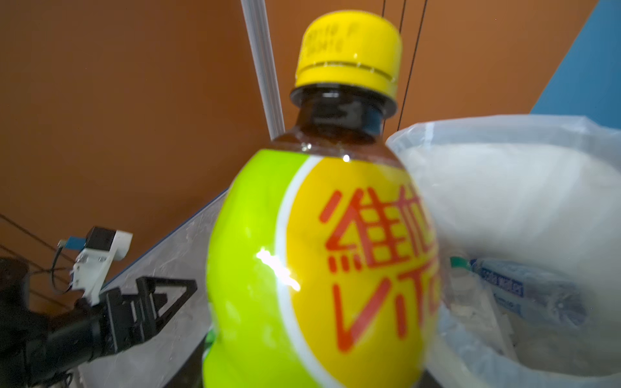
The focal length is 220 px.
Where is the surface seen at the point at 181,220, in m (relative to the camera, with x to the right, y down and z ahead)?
(-0.360, 0.089, 0.646)

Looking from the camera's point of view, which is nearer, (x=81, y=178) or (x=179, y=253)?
(x=81, y=178)

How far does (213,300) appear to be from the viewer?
62 mm

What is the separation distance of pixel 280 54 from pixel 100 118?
44.9 centimetres

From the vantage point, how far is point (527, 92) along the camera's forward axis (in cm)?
35.2

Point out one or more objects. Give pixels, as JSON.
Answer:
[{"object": "blue-labelled clear bottle", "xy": [524, 292]}]

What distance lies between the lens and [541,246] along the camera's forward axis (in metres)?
0.285

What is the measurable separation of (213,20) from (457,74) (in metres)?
0.540

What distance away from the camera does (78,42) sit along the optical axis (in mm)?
369

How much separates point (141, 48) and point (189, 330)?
1.722ft

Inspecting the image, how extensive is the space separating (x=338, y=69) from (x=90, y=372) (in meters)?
0.601

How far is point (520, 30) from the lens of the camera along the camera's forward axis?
0.320m

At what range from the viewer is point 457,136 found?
0.261m

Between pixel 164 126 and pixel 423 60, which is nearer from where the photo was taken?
pixel 423 60

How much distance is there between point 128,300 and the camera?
25.4cm

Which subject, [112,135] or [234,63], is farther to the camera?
[234,63]

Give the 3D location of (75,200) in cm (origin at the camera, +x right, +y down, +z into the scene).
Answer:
(-46.1, 2.3, 44.1)

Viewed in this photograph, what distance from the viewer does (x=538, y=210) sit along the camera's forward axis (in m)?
0.278
